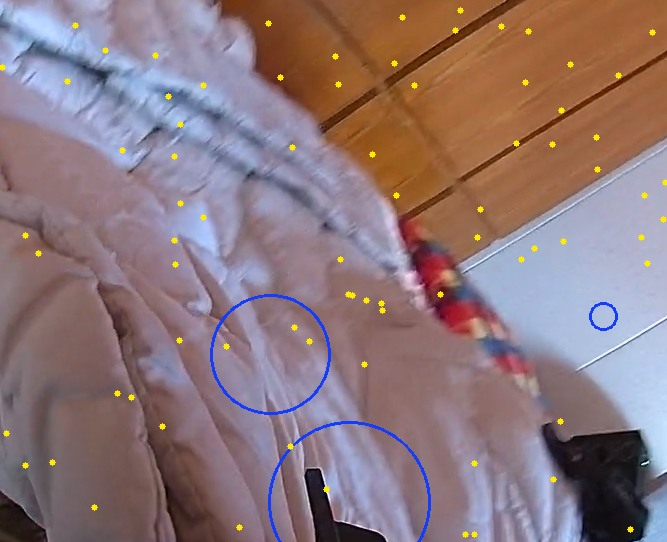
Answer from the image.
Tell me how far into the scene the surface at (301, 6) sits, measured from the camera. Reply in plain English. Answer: The surface at (301, 6) lies at roughly 0.686 m from the camera.
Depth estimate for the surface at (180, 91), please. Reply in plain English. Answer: The camera is separated from the surface at (180, 91) by 0.358 m.
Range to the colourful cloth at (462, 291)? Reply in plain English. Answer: Looking through the camera, the colourful cloth at (462, 291) is about 0.956 m away.
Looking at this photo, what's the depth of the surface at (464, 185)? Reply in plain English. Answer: The camera depth at the surface at (464, 185) is 1.188 m.
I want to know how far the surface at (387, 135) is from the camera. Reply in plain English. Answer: The surface at (387, 135) is at a depth of 0.973 m.
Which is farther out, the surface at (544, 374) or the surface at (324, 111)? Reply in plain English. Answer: Of the surface at (544, 374) and the surface at (324, 111), the more distant from the viewpoint is the surface at (544, 374).
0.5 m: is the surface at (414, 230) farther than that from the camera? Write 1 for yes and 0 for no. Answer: 1
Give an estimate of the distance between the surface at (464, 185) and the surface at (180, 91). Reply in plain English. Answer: The estimated distance from the surface at (180, 91) to the surface at (464, 185) is 0.919 m.
